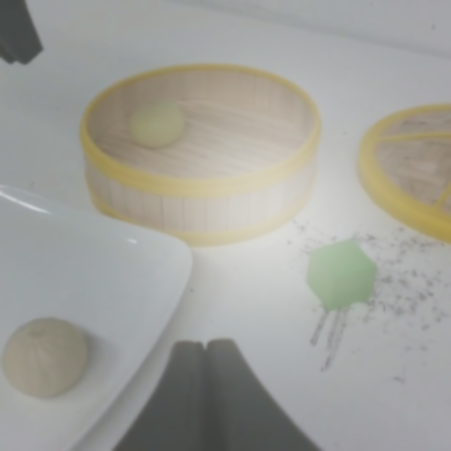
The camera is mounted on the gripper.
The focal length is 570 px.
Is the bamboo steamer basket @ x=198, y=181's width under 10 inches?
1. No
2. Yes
2. Yes
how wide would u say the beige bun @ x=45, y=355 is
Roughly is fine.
2 inches
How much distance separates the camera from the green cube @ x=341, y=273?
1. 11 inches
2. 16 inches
2. 16 inches
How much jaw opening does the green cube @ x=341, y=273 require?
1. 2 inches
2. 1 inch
1. 2 inches
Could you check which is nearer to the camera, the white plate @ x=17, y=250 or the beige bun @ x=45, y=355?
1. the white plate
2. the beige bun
2. the beige bun
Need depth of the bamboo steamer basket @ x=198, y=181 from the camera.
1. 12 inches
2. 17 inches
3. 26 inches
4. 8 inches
2. 17 inches
